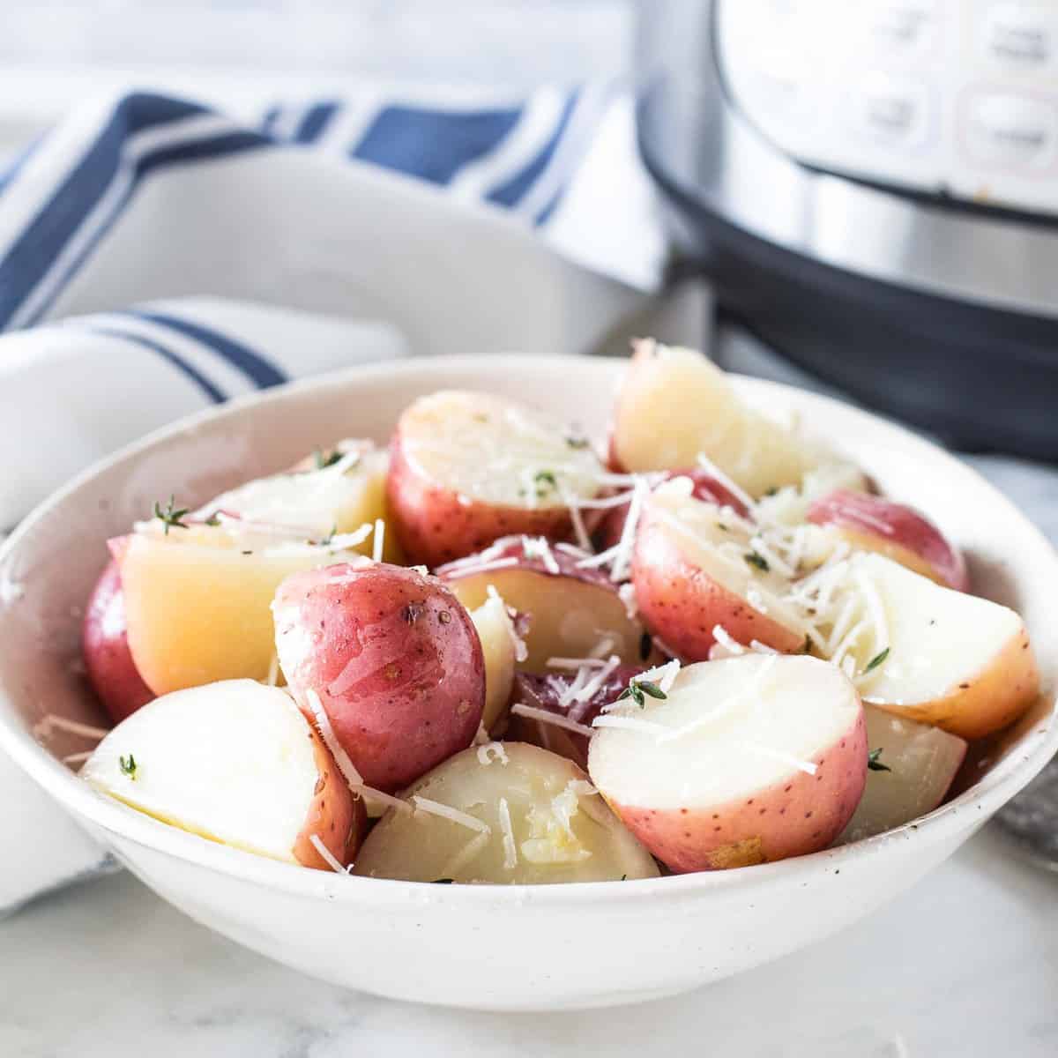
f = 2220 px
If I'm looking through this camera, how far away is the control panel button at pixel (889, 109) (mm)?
532

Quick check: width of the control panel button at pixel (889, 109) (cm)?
1.9

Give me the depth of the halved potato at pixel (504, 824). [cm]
38.3

